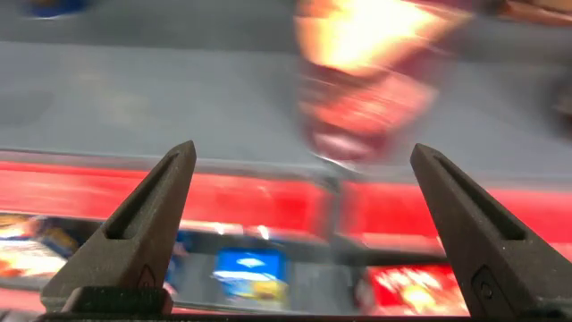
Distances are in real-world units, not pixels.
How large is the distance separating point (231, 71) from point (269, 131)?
0.08 meters

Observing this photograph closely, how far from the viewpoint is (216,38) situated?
0.943ft

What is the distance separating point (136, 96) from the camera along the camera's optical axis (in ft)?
0.77

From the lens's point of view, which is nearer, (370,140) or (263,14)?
(370,140)

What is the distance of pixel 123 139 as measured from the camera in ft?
0.69

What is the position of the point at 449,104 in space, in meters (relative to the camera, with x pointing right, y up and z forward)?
(0.131, 0.045, 0.232)

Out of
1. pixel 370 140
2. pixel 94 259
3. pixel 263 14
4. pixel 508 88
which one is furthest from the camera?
pixel 263 14

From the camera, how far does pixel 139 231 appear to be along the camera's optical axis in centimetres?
7.9

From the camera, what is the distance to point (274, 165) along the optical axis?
0.645 feet

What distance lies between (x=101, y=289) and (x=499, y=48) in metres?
0.34

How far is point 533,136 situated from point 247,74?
0.22 meters

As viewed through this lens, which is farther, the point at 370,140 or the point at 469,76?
the point at 469,76

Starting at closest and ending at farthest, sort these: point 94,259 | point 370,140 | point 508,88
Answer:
point 94,259 → point 370,140 → point 508,88

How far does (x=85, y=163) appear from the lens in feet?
0.66

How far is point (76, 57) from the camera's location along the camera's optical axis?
267mm

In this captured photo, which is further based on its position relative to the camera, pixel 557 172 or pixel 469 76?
pixel 469 76

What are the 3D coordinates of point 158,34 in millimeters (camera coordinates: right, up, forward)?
(-127, 127, 292)

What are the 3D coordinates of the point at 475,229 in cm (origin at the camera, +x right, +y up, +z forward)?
(5.4, -1.9, 8.3)

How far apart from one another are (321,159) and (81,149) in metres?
0.17

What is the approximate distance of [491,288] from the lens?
0.249ft

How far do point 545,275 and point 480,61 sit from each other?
255 millimetres

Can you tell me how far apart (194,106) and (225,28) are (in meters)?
0.12

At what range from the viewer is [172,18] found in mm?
313
